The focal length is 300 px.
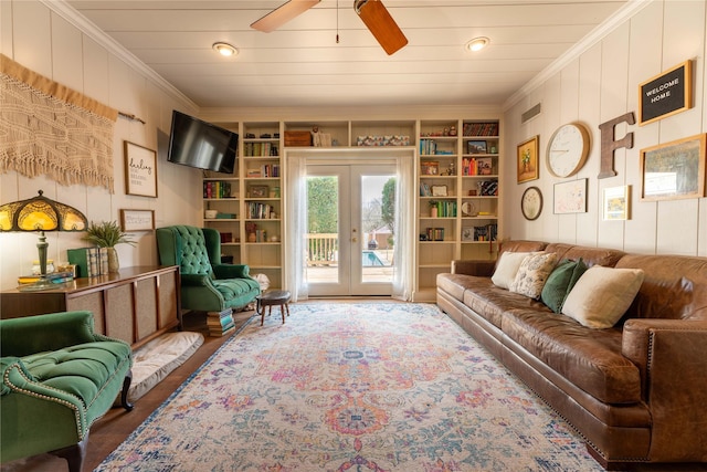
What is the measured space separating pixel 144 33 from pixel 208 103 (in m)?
1.54

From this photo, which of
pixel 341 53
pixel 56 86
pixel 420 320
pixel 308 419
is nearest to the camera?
pixel 308 419

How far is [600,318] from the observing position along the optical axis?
6.06 feet

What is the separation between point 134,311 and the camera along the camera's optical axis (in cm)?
235

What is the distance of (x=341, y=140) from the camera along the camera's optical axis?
4.43 metres

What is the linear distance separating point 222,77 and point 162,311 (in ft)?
8.26

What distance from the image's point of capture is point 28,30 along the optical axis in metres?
1.98

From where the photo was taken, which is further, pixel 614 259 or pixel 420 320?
pixel 420 320

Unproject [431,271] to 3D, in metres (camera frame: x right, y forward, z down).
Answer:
(1.22, 4.63, 0.55)

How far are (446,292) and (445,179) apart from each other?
184 centimetres

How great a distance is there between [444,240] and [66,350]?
4131 millimetres

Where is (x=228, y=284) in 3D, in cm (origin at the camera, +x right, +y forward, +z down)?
(-136, 321, 53)

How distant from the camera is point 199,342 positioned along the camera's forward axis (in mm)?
2795

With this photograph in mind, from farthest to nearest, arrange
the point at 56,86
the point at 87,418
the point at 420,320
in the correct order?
the point at 420,320, the point at 56,86, the point at 87,418

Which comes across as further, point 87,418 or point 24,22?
point 24,22

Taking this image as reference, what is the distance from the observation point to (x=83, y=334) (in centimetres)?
163

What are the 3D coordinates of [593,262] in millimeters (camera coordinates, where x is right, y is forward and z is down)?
(1873, 2305, 207)

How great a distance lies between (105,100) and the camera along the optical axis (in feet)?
8.61

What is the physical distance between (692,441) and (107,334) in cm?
332

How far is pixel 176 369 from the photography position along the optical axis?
2.34 metres

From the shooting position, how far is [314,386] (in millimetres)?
2061

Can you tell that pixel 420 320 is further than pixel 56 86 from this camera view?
Yes

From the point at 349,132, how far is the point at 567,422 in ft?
12.3
